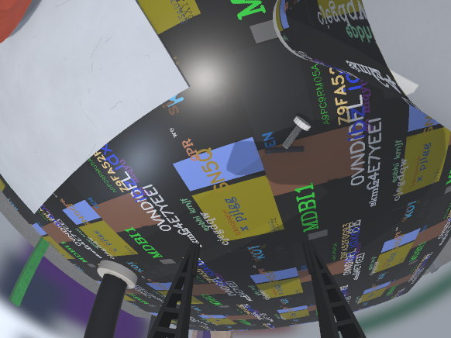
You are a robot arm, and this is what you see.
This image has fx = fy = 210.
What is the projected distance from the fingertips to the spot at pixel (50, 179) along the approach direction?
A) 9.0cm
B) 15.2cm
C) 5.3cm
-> A
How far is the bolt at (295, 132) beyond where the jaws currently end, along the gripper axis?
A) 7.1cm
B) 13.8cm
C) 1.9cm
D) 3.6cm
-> A
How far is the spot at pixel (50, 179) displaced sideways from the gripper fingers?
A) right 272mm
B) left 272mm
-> B
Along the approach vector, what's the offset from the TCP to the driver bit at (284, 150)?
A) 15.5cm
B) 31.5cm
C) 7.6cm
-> C
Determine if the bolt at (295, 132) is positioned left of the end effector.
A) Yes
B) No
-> B
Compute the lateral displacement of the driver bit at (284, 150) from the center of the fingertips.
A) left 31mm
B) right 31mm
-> B
